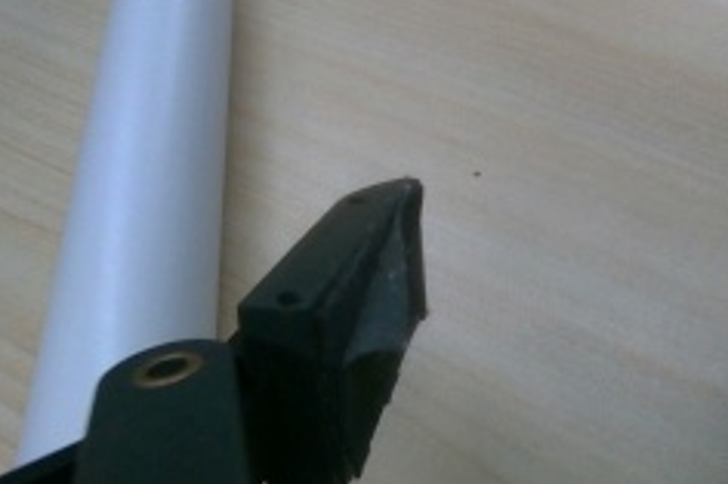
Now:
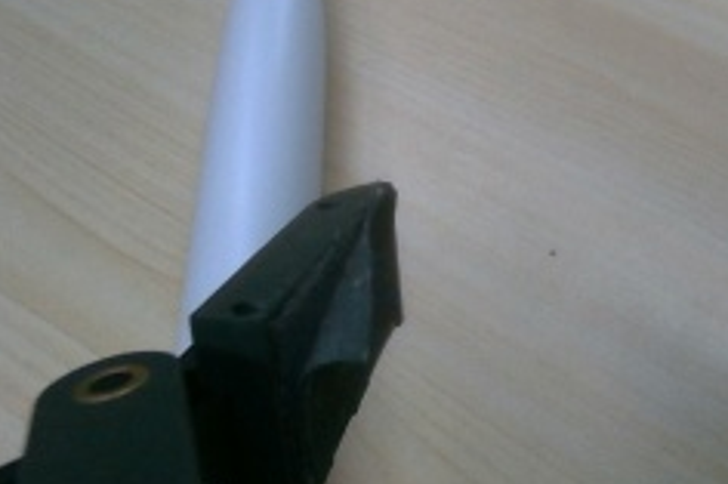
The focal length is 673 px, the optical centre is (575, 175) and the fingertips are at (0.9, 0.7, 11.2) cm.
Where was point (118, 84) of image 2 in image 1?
[13, 54]
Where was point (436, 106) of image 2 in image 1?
[351, 46]
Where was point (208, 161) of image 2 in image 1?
[96, 115]
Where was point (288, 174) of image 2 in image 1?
[191, 123]
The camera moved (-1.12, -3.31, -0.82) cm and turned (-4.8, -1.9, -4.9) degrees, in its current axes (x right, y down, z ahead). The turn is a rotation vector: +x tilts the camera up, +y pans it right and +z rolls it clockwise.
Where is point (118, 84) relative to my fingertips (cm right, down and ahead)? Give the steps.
In image 1: (13, 54)
Lens distortion: small
Corrected for the turn = (13, 54) rotated by (4.8, 1.9, 4.9) degrees = (53, -48)
Shift in y = -48 - 84 = -132 px
Pixels from centre = -48 - 175 = -223 px
Depth = (focal length · move down - pixels from centre · move ahead) / shift = (673 · (-3.31) - (-223) · (-0.82)) / (-132) = (-2227.63 - 182.86) / (-132) = -2410.49 / (-132) = 18.3 cm
Right of the camera ≈ -12.6 cm
Down from the camera ≈ -2.5 cm
From the fingertips = (right, down, depth) - fingertips = (-12.6, -2.5, 18.3) - (0.9, 0.7, 11.2) = (-13.5, -3.2, 7.1) cm
If I closed now, would that point be between the fingertips? no
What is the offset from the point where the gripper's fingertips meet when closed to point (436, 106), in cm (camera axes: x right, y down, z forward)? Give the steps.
In image 1: (351, 46)
Lens distortion: small
Corrected for the turn = (351, 46) rotated by (4.8, 1.9, 4.9) degrees = (385, -30)
Shift in y = -30 - 106 = -136 px
Pixels from centre = -30 - 175 = -205 px
Depth = (focal length · move down - pixels from centre · move ahead) / shift = (673 · (-3.31) - (-205) · (-0.82)) / (-136) = (-2227.63 - 168.1) / (-136) = -2395.73 / (-136) = 17.6 cm
Right of the camera = (x - centre x) · depth / focal length = (436 - 575) · 17.6 / 673 = -3.6 cm
Down from the camera = (y - centre y) · depth / focal length = (106 - 175) · 17.6 / 673 = -1.8 cm
From the fingertips = (right, down, depth) - fingertips = (-3.6, -1.8, 17.6) - (0.9, 0.7, 11.2) = (-4.5, -2.5, 6.4) cm
If I closed now, would that point be between the fingertips? no
